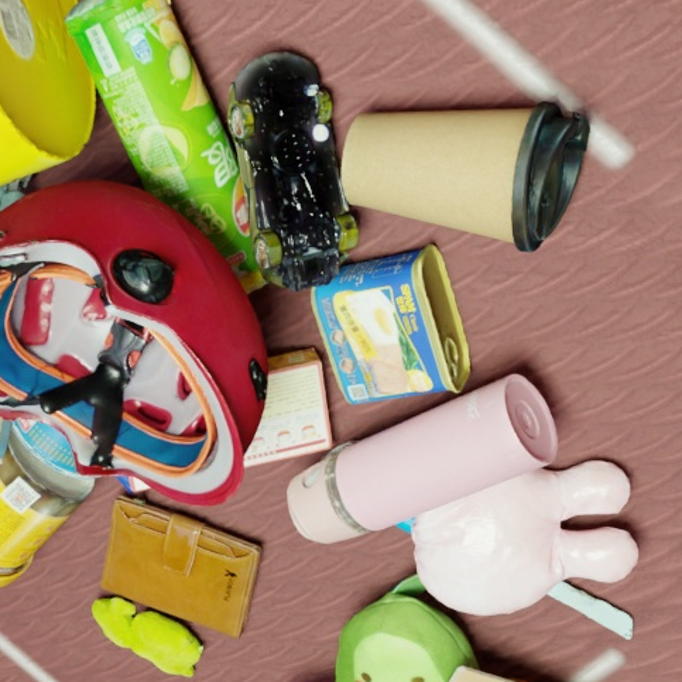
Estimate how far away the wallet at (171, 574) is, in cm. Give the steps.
Edge pixels: (108, 540), (252, 593)
Real size ≈ 12.9 cm
Size in the image = √((252 - 108)² + (593 - 540)²) = 153 px
Focal length ≈ 1300 px
Depth = focal length · real size / size in the image = 1300 · 12.9 / 153 = 109.6 cm
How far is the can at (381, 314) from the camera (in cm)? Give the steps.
Edge pixels: (373, 258), (407, 397)
Real size ≈ 10.0 cm
Size in the image = √((407 - 373)² + (397 - 258)²) = 143 px
Depth = focal length · real size / size in the image = 1300 · 10.0 / 143 = 90.9 cm
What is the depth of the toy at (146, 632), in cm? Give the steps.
Edge pixels: (93, 602), (198, 662)
Real size ≈ 10.6 cm
Size in the image = √((198 - 93)² + (662 - 602)²) = 121 px
Depth = focal length · real size / size in the image = 1300 · 10.6 / 121 = 113.9 cm
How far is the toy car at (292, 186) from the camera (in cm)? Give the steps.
Edge pixels: (269, 52), (314, 286)
Real size ≈ 16.0 cm
Size in the image = √((314 - 269)² + (286 - 52)²) = 238 px
Depth = focal length · real size / size in the image = 1300 · 16.0 / 238 = 87.4 cm
